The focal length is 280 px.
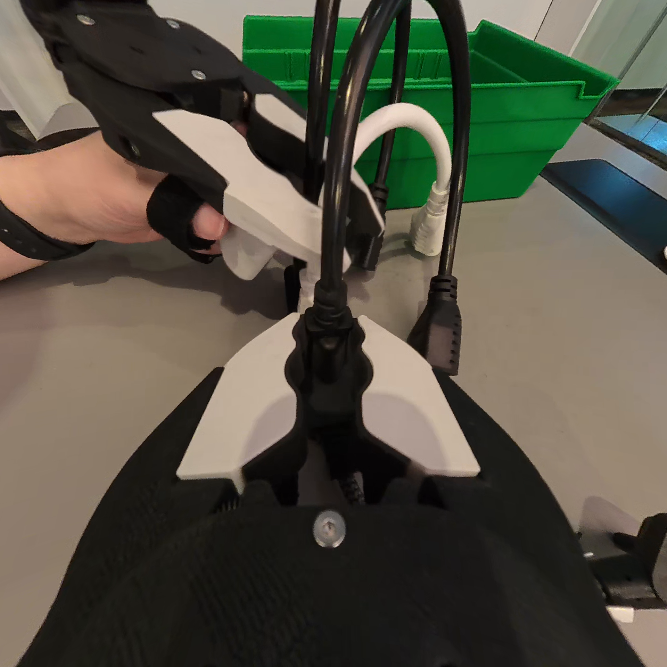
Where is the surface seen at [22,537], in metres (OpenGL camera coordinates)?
(-0.143, -0.094, -0.129)

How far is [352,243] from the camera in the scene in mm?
202

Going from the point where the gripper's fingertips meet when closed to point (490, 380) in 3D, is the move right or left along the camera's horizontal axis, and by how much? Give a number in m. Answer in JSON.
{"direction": "right", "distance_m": 0.104}

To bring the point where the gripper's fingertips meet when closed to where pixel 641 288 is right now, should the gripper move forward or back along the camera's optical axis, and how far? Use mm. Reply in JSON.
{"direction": "forward", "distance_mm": 95}

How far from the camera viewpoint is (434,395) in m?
0.084

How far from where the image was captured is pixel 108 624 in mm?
40

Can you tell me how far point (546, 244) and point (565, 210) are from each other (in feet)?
0.246

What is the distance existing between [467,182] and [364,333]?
25.0cm

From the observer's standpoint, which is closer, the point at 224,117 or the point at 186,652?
the point at 186,652

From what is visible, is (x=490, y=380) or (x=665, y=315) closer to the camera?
(x=490, y=380)

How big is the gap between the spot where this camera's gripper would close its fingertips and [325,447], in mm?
70

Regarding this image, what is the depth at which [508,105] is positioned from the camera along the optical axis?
0.713ft

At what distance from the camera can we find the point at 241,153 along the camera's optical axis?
113 mm

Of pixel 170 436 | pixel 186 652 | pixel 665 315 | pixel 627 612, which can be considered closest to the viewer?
pixel 186 652

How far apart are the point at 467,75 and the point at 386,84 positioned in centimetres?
7.1

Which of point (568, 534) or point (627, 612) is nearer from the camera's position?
point (568, 534)

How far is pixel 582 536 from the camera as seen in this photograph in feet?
0.456

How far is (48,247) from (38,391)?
0.091 m

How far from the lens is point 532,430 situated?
6.59 inches

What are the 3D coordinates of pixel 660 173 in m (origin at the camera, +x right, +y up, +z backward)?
(0.421, 0.206, -0.360)

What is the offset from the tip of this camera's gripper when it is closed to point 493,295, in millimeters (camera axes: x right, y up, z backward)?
(131, 25, -81)

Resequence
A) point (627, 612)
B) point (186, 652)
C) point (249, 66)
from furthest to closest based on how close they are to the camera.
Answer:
point (249, 66), point (627, 612), point (186, 652)

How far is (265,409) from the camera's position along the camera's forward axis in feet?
0.260

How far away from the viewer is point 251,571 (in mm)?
45

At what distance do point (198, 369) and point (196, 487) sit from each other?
0.433ft

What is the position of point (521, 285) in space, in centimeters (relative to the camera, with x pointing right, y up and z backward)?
(15.8, 4.0, -23.5)

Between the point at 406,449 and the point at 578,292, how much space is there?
25.7cm
